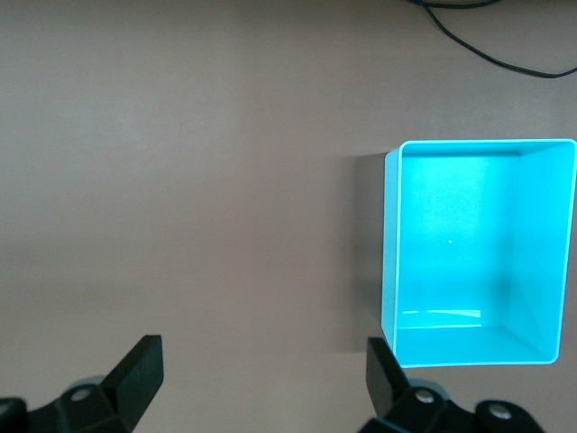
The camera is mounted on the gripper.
Prompt: How far does the arm still need to advance before the fingertips are even with the bin at (389, 262)? Use inches. Reply in plain English.
Response: Looking down the gripper's axis, the fingertips are behind the bin at (389, 262) by 13.6 inches.

Prompt: Could you tell me how far to the left or right the bin at (389, 262) is from the fingers? Use inches. Reply in plain English.
Response: The lateral offset of the bin at (389, 262) from the gripper fingertips is 6.3 inches to the right.

